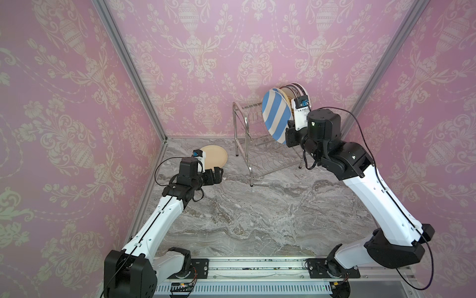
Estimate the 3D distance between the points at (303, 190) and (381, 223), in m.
0.562
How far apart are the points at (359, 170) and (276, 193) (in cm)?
60.4
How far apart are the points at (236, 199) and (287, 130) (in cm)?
54.3
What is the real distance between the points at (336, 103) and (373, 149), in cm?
32.1
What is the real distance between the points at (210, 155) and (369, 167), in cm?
85.9
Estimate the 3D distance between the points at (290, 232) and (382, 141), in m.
0.636
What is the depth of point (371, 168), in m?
0.414
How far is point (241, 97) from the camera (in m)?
1.046
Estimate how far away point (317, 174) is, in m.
1.048
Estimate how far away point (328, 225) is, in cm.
86.8
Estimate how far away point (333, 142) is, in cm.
43.1
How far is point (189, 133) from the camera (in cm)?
125.1
